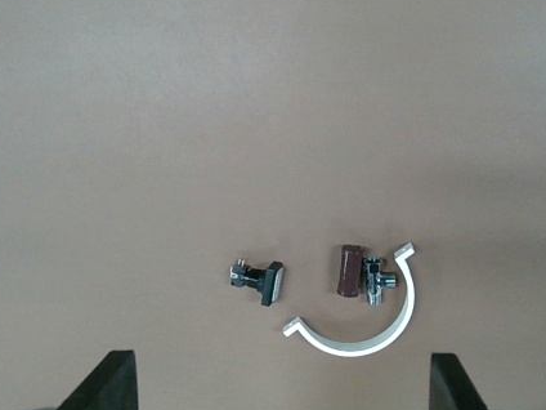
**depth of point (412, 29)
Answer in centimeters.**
57 centimeters or so.

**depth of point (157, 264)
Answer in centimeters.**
67 centimeters or so.

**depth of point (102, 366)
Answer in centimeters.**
14 centimeters or so.

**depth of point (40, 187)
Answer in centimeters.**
67 centimeters or so.

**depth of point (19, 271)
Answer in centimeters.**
70 centimeters or so.

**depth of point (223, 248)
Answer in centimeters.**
66 centimeters or so.

